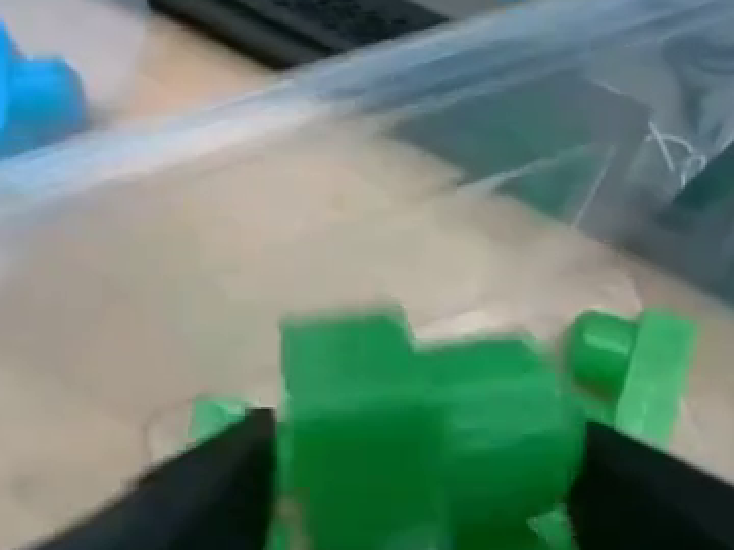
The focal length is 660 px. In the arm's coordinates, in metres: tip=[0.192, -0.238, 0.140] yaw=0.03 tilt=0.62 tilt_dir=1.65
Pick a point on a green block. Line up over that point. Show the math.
Green block: at (418, 438)
Going straight down, the gripper lands at: (428, 429)
Offset right in the picture: about -0.003 m
Offset up in the picture: about -0.003 m
Picture right, in the arm's axes = (cos(yaw), sin(yaw)) = (cos(0.03), sin(0.03)) = (1.000, 0.030)
Picture up, in the arm's axes = (-sin(yaw), cos(yaw)) = (-0.030, 1.000)
Move = offset right * picture right + offset up * picture up = -0.003 * (1.000, 0.030) + (-0.003) * (-0.030, 1.000) = (-0.003, -0.003) m
Goal = tip + move = (0.192, -0.238) + (-0.003, -0.003) = (0.189, -0.241) m
Distance to move = sqrt((-0.003)^2 + (-0.003)^2) = 0.004 m
Lined up to begin with (within 0.02 m)? 0.004 < 0.02, so yes
